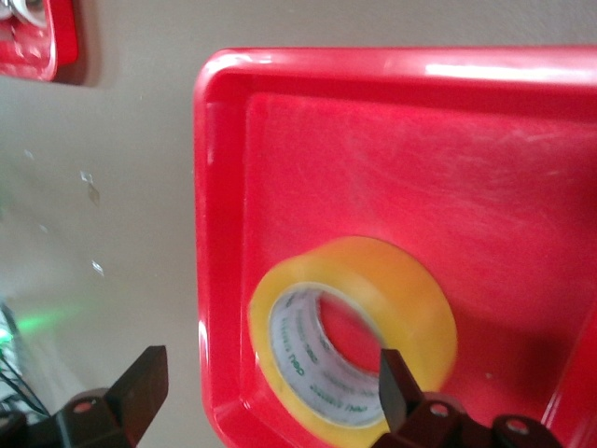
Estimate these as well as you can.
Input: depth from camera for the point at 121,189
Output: About 40 cm from the camera.
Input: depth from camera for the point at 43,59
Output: About 44 cm from the camera.
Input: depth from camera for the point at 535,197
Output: About 16 cm from the camera.
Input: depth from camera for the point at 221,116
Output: About 25 cm from the camera.
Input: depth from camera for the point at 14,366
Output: About 100 cm from the camera.
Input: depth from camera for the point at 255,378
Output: About 33 cm from the camera.
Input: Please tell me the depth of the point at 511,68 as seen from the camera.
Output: Around 13 cm.
